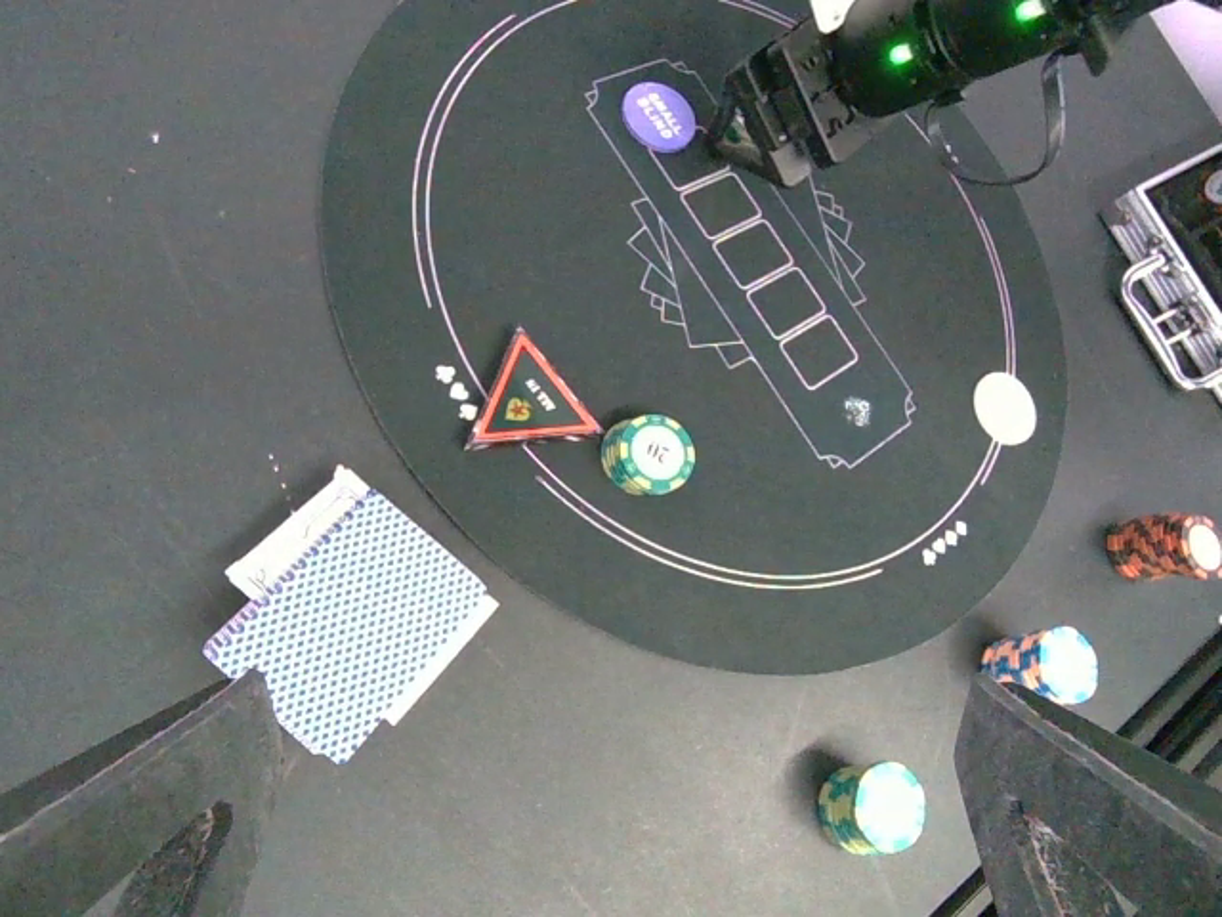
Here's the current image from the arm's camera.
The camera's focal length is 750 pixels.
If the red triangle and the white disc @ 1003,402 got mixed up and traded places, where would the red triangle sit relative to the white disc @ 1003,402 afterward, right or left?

Right.

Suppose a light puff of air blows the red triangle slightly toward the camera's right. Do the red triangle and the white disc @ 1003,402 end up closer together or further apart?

Closer together.

